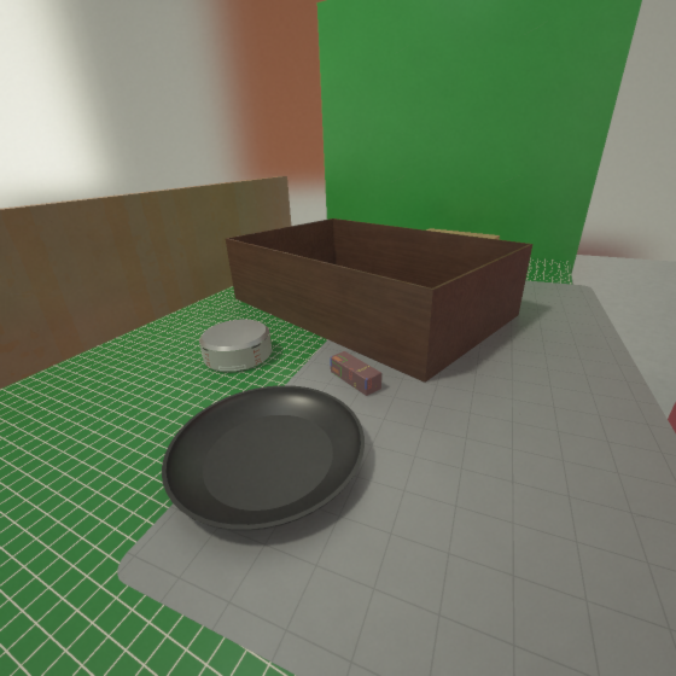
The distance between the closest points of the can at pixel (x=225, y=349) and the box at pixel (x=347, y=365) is 8.4 centimeters.
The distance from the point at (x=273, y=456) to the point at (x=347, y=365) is 13.3 centimeters.
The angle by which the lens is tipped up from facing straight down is 63 degrees.
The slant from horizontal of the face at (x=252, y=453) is 0 degrees.
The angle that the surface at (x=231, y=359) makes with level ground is 90 degrees.
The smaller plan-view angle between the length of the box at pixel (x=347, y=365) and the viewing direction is 37 degrees.
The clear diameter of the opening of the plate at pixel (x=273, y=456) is 15.5 centimeters.
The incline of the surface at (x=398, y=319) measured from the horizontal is 90 degrees.
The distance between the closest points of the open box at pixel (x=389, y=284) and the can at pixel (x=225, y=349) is 6.6 centimeters.
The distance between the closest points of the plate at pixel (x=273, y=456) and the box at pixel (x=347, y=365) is 4.0 centimeters.
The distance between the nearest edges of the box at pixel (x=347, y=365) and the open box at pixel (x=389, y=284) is 3.4 centimeters.
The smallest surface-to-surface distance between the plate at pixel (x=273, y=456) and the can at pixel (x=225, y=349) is 6.8 centimeters.
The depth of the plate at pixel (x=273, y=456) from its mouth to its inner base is 1.6 centimeters.
